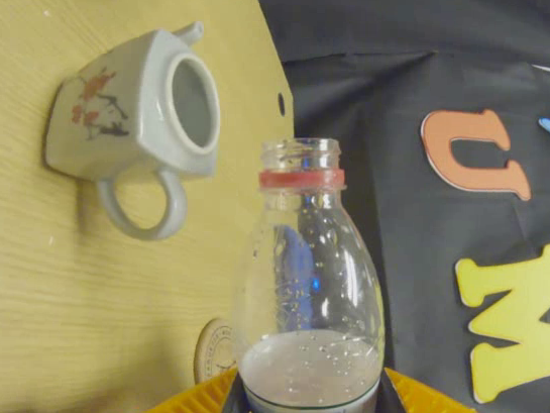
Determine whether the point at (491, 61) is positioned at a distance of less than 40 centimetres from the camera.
no
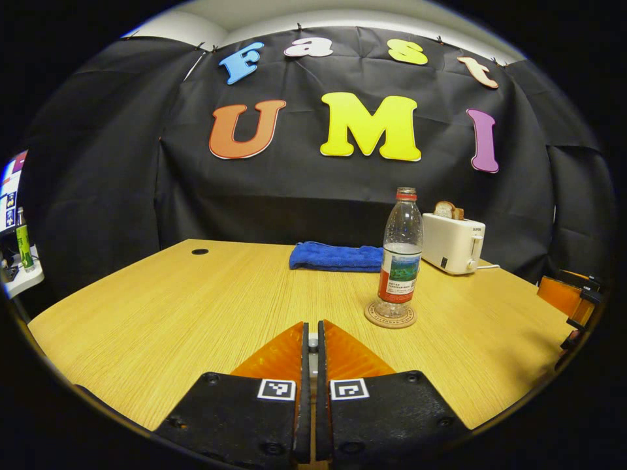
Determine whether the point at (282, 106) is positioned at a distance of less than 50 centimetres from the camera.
no
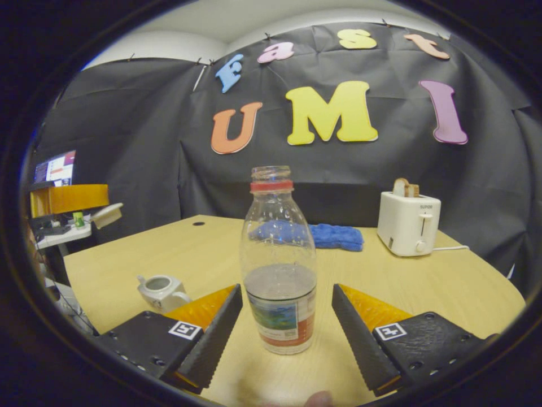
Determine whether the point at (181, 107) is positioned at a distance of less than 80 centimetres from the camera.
no
